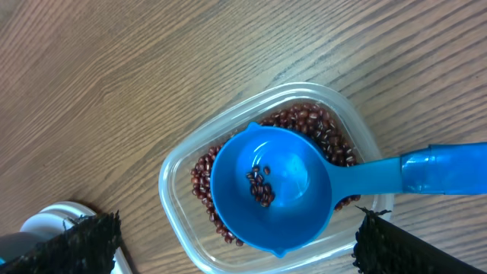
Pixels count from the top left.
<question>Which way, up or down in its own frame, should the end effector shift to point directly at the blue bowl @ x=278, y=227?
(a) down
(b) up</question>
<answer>a</answer>
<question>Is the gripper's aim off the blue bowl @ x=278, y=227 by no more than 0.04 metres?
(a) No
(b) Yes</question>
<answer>a</answer>
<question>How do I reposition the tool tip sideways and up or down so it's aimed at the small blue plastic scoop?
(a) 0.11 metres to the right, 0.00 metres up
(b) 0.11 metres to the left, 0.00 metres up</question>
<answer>a</answer>
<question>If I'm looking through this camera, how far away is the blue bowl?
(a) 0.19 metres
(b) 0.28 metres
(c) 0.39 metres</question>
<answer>a</answer>
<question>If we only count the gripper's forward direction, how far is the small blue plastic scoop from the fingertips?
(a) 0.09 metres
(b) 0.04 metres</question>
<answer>b</answer>
